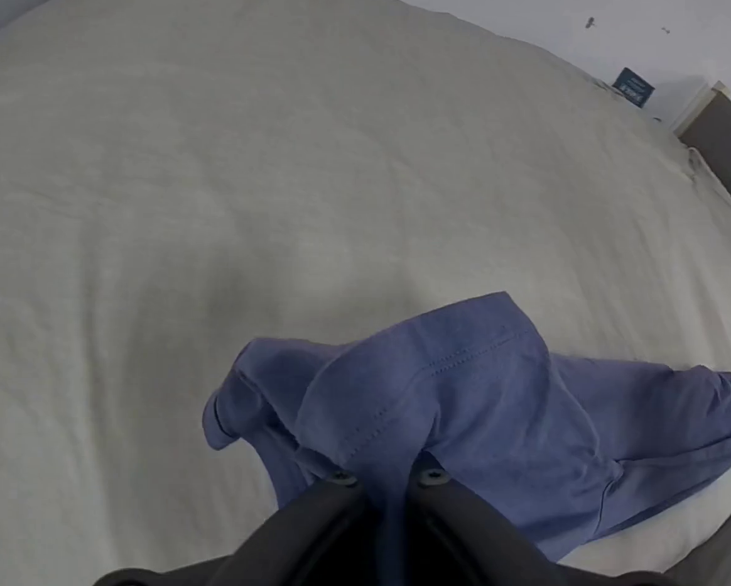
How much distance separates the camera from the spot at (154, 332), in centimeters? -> approximately 19.0 cm
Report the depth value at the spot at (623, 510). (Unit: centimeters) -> approximately 18.5 cm
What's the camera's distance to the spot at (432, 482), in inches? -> approximately 3.4 in
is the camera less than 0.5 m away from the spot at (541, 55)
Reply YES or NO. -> NO
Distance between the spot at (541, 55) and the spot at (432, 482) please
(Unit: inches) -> approximately 44.1 in
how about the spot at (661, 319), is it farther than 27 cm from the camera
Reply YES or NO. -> YES
